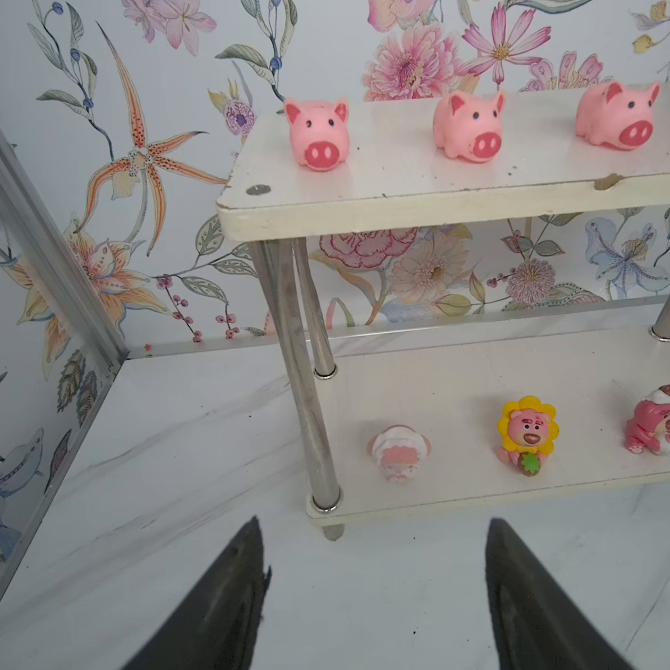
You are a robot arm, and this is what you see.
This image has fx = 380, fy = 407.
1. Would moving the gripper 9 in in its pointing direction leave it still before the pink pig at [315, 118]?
No
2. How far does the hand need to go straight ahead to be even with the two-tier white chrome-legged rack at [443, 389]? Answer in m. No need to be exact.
Along where the gripper points, the separation between its tips and the two-tier white chrome-legged rack at [443, 389] is 0.32 m.
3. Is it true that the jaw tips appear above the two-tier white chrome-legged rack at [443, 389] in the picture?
No.
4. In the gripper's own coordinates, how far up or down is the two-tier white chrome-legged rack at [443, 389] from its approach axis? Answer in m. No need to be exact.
The up/down offset of the two-tier white chrome-legged rack at [443, 389] from the tool axis, in the tool frame, is 0.18 m down.
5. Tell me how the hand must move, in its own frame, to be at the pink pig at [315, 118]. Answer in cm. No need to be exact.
In the tool frame, the offset from the fingertips to the pink pig at [315, 118] is 3 cm to the left, 9 cm up and 15 cm forward.
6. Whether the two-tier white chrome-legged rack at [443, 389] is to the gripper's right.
Yes
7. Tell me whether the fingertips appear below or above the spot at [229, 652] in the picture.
The fingertips appear above the spot at [229, 652] in the picture.
